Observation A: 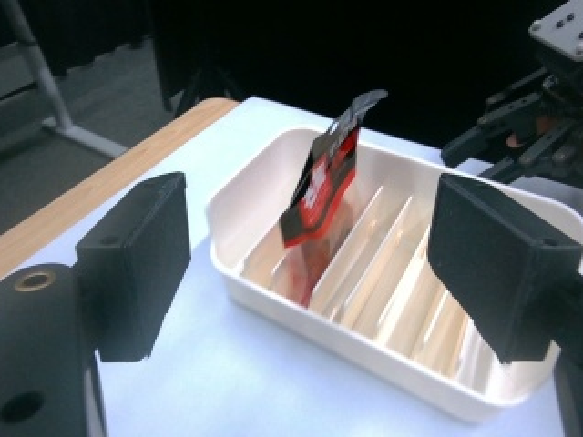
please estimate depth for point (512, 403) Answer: Point (512, 403) sits about 21.6 cm away.
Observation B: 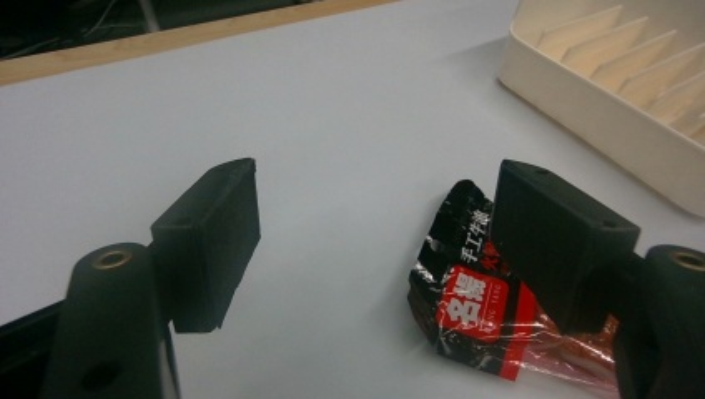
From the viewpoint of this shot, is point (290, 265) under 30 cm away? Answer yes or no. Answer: Yes.
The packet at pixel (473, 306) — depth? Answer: The depth is 19.5 cm.
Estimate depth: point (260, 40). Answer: Roughly 36.8 cm from the viewpoint.
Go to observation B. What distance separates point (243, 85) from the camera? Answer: Somewhere near 31.8 cm.
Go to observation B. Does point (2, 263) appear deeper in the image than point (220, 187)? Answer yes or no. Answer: Yes.
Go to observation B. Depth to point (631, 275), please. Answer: Roughly 7.2 cm.
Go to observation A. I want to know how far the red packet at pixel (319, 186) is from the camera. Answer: Looks like 23.3 cm.
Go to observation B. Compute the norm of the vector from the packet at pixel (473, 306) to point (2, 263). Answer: Around 26.2 cm.
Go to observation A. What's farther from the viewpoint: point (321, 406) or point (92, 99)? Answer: Farther: point (92, 99)
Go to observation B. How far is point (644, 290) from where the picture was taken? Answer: Depth: 6.5 cm.
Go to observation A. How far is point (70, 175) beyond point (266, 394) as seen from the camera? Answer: It's 120.5 cm farther away.
